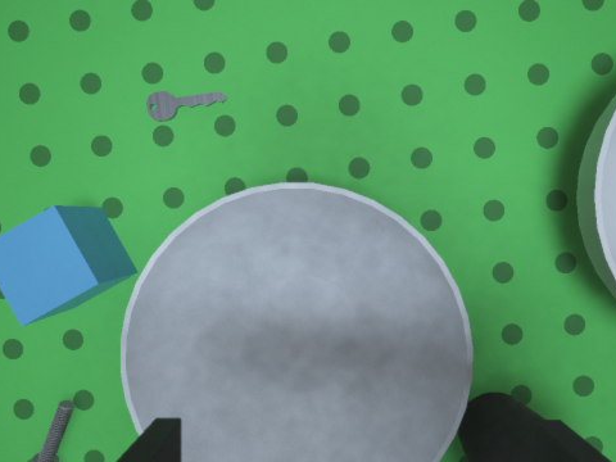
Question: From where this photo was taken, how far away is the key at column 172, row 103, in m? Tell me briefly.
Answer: The key at column 172, row 103 is at a depth of 0.278 m.

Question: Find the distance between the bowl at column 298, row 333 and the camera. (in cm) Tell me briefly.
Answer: The depth of the bowl at column 298, row 333 is 27.8 cm.

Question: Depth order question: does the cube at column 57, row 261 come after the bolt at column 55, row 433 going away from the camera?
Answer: no

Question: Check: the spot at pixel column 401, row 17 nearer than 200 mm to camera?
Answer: no

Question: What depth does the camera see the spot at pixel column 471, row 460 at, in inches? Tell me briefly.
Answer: The z-distance from the camera to the spot at pixel column 471, row 460 is 9.4 in.

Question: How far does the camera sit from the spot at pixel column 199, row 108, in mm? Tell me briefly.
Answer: The spot at pixel column 199, row 108 lies at roughly 281 mm from the camera.

